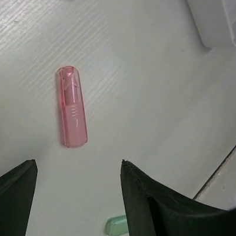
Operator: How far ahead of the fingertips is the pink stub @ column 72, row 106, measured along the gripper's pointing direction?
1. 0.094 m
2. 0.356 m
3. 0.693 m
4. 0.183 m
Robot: 1. 0.094 m
